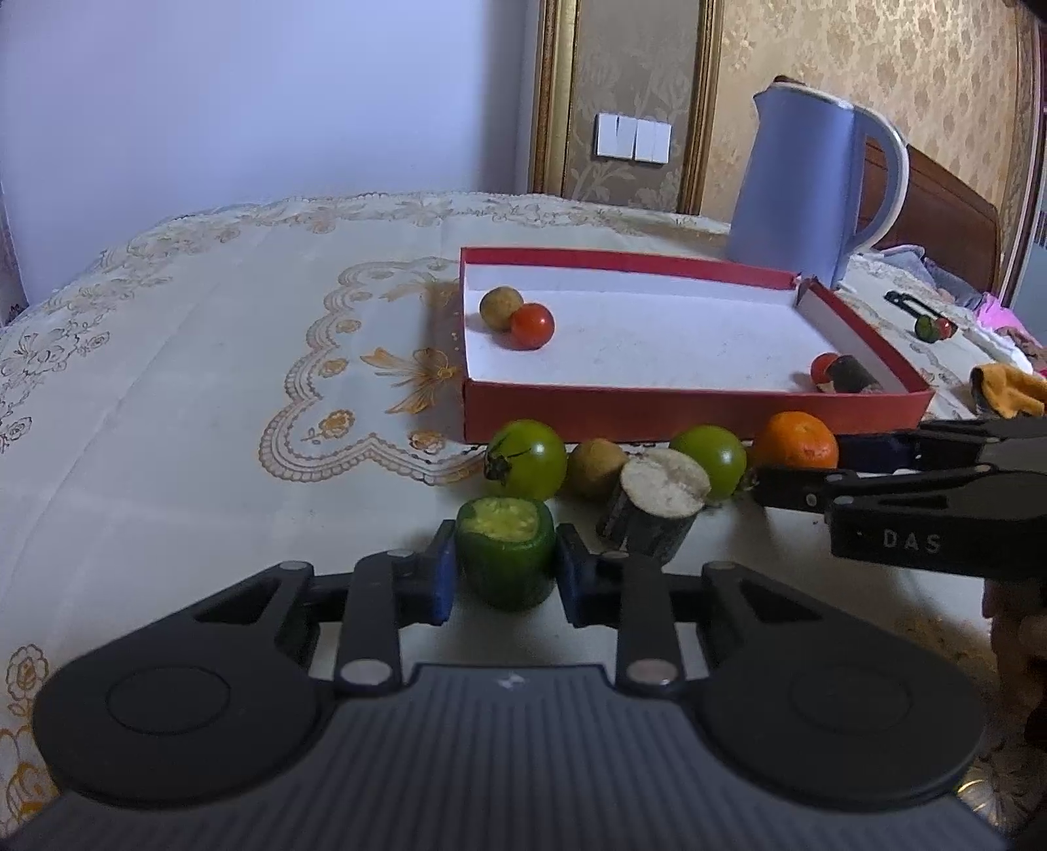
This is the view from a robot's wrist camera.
Query: Suppose the red tomato @ 532,323 leans over sideways onto the green lime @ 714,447. Which side of the red tomato @ 532,323 should be propped, left or right, camera's view?
Result: right
Query: Suppose two copies of the green lime slid sideways at the same speed in opposite directions. Which way, right or left, is the one that exits the photo first going?
Result: right
Query: Does `assert z(the red tomato @ 532,323) <= z(the green lime)` pass, with z the distance along the camera's optical axis?
Result: no
